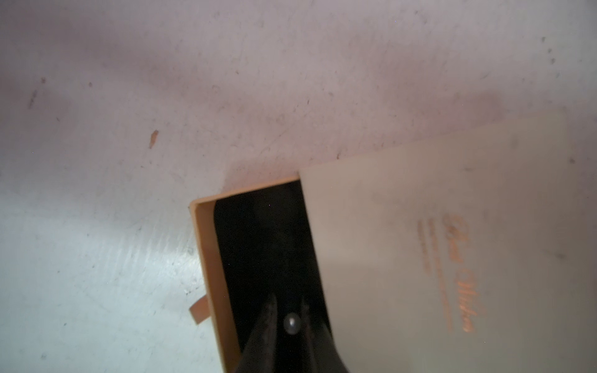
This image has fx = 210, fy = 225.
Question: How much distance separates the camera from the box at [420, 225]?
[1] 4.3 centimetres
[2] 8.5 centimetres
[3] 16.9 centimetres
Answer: 2

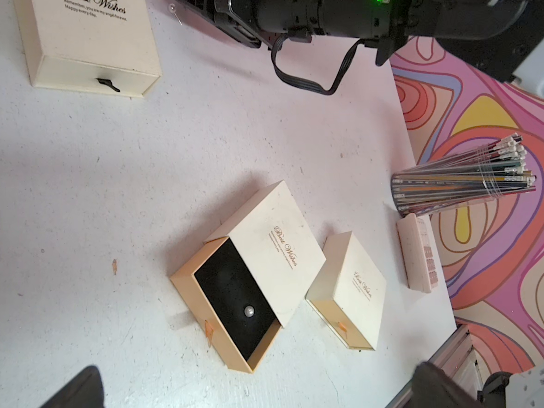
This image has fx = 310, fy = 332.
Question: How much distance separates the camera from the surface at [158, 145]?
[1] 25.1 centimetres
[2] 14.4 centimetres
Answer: 1

